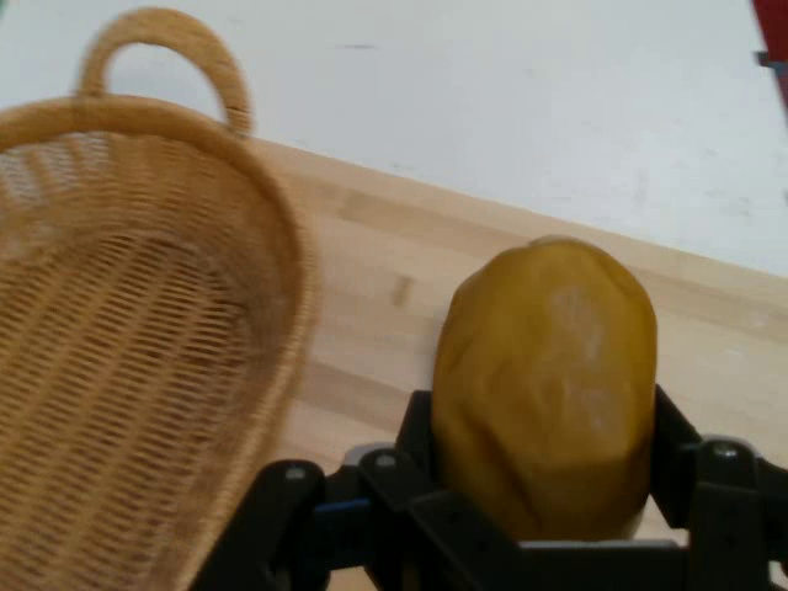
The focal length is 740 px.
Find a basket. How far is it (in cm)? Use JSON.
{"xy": [137, 371], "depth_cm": 40.8}
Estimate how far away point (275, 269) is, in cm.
41.3
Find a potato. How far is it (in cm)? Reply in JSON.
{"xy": [548, 388], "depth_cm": 14.7}
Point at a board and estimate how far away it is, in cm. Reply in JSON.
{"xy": [371, 283], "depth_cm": 45.4}
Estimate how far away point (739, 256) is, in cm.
46.0
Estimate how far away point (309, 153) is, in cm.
50.9
